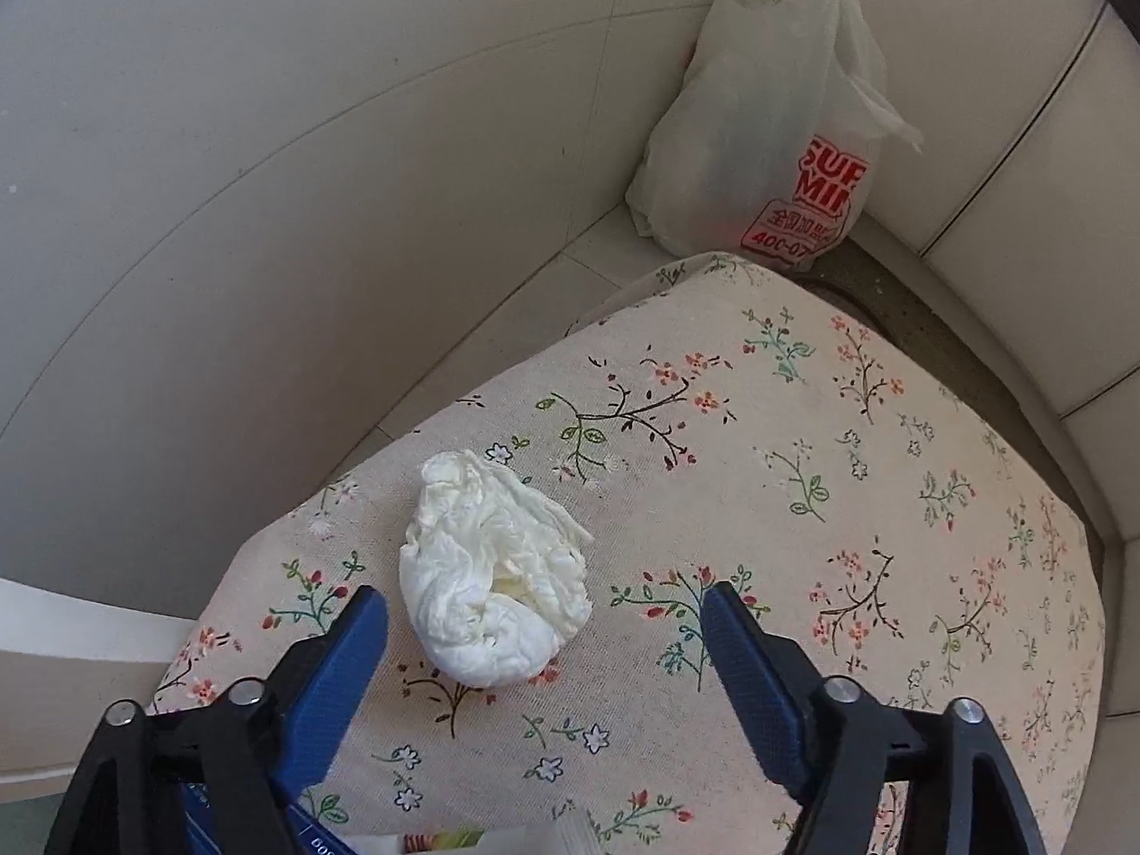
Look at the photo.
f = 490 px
**Question:** Getting the white tissue to the white plastic bag at pixel x=762, y=160 means moving it which way on screen, right or left?
**Answer:** Right

**Question:** In comparison to the white plastic bag at pixel x=762, y=160, how is the white tissue placed relative to the camera: closer or farther?
**Answer:** Closer

**Question:** Do you think the white tissue is too wide for the gripper fingers if they open to 1 in?
**Answer:** Yes

**Question:** To land on the white tissue, should the white plastic bag at pixel x=762, y=160 move up or down on screen?
**Answer:** Down

